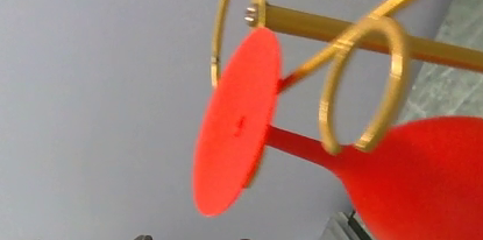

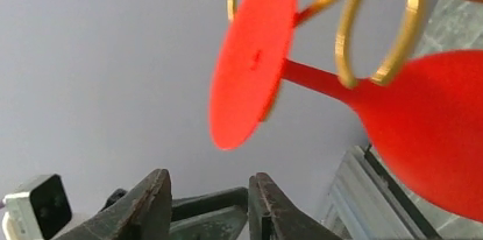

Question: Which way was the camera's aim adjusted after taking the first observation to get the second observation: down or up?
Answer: down

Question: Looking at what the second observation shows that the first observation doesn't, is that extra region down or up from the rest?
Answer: down

